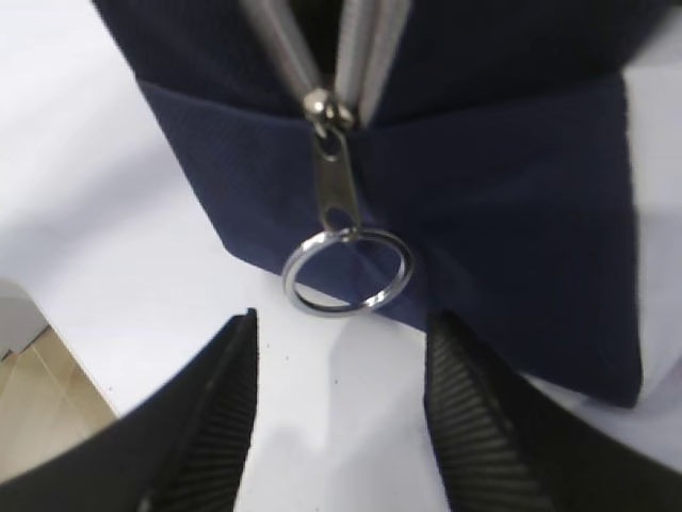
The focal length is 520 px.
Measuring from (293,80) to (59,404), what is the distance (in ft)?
3.92

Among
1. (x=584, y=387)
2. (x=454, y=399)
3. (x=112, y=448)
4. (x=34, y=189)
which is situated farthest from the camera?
(x=34, y=189)

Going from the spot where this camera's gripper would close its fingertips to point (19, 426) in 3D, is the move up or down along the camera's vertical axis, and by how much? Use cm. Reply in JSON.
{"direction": "down", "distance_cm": 35.8}

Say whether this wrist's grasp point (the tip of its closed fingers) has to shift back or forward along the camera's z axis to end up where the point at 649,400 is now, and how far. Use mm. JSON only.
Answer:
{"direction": "forward", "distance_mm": 31}

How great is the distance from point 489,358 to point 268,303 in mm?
123

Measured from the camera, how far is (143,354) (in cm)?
20.0

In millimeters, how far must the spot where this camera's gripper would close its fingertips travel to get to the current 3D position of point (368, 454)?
58

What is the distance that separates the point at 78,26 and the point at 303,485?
362 mm

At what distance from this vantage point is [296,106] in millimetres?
95

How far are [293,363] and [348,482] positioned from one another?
0.147 ft

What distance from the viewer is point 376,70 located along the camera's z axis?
0.268 feet

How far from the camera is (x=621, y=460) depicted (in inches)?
2.60

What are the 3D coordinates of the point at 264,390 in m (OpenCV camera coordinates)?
(-0.027, 0.054, 0.182)

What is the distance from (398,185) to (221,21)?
44 millimetres

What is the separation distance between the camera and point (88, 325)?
21.0cm

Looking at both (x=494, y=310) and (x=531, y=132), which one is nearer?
(x=531, y=132)

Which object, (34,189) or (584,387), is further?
(34,189)

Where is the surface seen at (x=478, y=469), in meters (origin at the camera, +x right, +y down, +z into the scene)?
(0.021, 0.037, 0.083)

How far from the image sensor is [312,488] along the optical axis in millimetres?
159

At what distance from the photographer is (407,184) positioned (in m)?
0.10

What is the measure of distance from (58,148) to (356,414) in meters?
0.22

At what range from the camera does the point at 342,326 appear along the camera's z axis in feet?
0.62

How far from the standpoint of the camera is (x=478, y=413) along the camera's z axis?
8.2 centimetres

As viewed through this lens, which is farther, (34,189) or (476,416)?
(34,189)

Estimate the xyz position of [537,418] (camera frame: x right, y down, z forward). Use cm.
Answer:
(2.8, 2.7, 7.7)

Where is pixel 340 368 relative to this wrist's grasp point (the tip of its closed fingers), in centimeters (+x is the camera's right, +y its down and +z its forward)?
(0.0, 2.0, 6.0)

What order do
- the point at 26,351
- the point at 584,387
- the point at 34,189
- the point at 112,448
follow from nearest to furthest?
1. the point at 112,448
2. the point at 584,387
3. the point at 34,189
4. the point at 26,351
